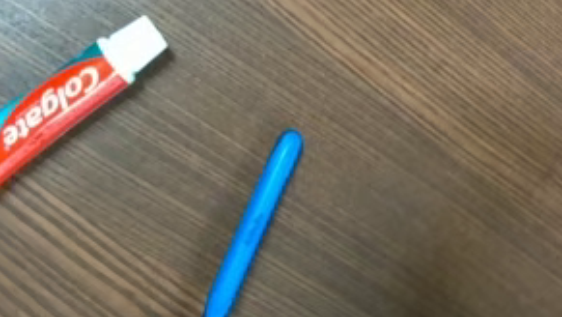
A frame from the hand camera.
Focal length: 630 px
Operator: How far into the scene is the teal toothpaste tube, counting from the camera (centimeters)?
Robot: roughly 24.7cm
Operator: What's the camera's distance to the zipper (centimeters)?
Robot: not in view
